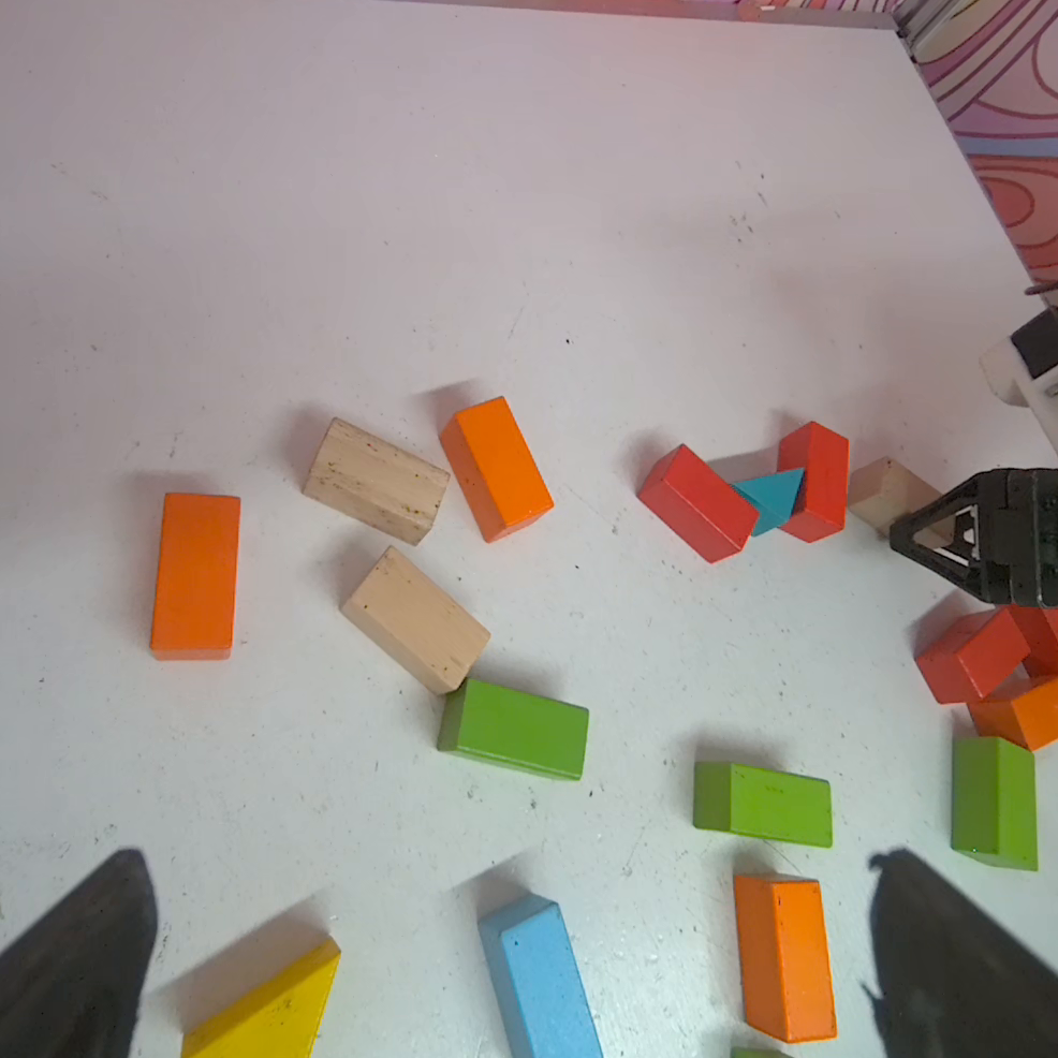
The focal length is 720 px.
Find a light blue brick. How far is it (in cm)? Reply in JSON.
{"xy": [539, 992], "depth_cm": 28.4}
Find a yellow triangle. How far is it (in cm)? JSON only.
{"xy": [266, 1018], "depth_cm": 25.0}
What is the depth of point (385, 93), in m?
0.44
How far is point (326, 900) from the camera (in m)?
0.29
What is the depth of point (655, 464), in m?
0.42
